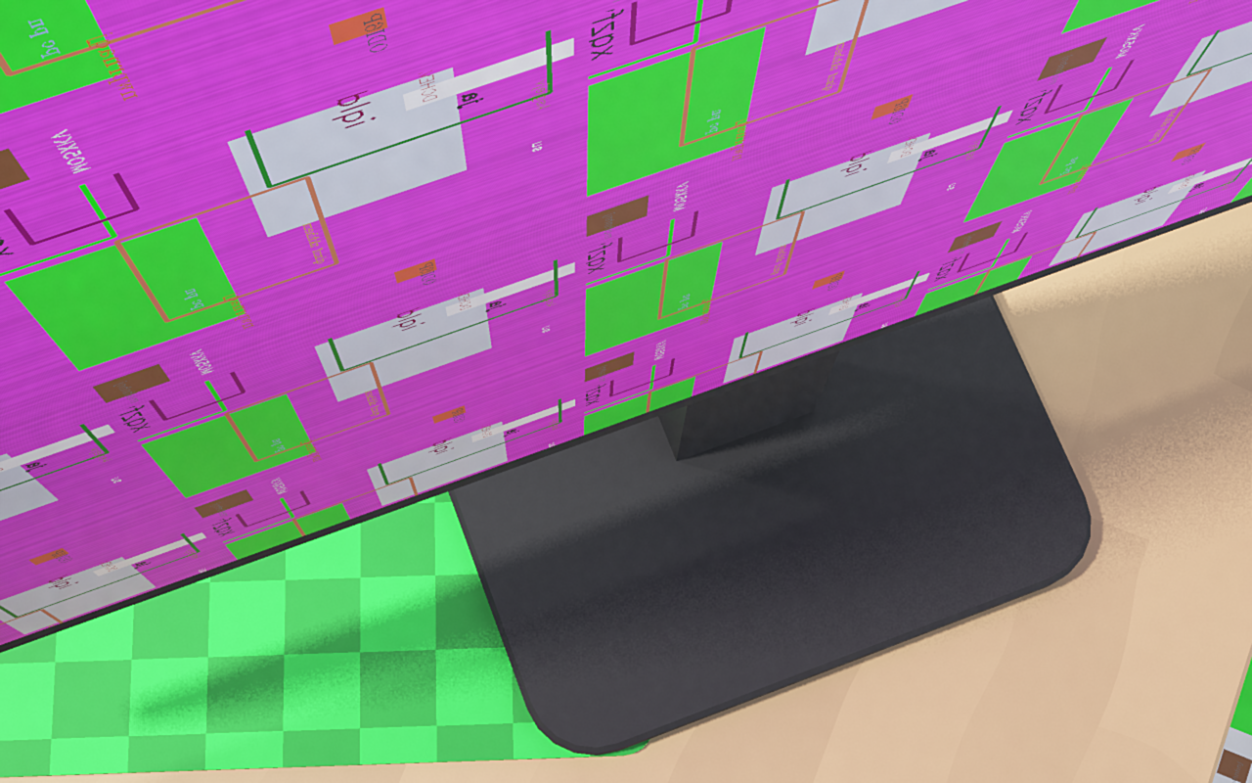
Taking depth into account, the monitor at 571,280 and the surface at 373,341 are 1.9 in apart.
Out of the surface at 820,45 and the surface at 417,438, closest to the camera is the surface at 820,45.
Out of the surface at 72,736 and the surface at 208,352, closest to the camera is the surface at 208,352.
